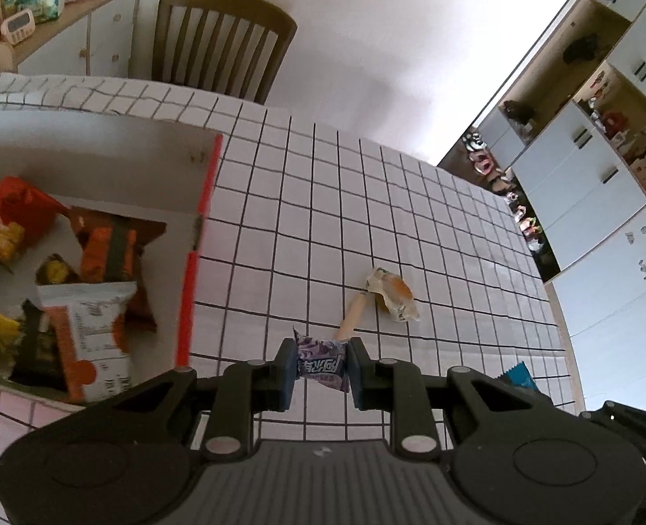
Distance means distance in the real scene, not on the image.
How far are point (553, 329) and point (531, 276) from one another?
0.331 feet

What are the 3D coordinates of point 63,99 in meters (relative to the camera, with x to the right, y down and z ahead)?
(-0.348, -0.221, 0.307)

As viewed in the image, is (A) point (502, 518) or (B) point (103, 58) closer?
(A) point (502, 518)

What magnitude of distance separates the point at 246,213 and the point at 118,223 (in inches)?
5.62

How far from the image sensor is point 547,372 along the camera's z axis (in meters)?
0.389

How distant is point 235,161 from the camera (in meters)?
0.366

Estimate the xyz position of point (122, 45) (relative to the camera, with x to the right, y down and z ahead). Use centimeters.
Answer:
(-58.3, -63.8, 69.3)

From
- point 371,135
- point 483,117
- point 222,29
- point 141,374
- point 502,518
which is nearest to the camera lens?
point 502,518

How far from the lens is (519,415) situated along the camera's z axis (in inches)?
2.35

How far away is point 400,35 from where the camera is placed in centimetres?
84.1

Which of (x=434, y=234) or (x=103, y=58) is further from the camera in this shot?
(x=103, y=58)

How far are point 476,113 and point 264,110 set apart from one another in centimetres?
98.5

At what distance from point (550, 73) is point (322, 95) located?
7.767 ft

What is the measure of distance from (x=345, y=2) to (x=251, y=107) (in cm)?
64.7

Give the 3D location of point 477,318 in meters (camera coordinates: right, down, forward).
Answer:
(0.195, 0.070, 0.387)

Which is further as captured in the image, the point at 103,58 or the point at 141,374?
the point at 103,58

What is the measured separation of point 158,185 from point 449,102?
3.644 ft

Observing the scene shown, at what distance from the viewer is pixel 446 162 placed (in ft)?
7.254

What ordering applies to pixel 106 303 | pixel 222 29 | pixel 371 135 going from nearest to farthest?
pixel 106 303, pixel 222 29, pixel 371 135

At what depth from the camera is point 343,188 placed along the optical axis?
1.350 feet

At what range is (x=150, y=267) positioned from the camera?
0.853ft

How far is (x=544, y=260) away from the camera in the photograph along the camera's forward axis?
1922 mm

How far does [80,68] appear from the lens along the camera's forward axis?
521 millimetres
